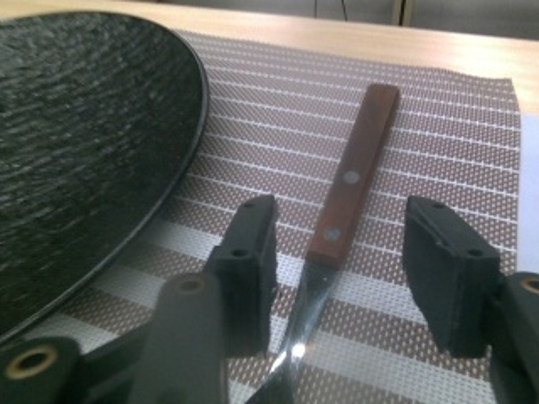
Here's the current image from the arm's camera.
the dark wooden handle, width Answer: roughly 0.014 m
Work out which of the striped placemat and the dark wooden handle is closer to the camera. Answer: the dark wooden handle
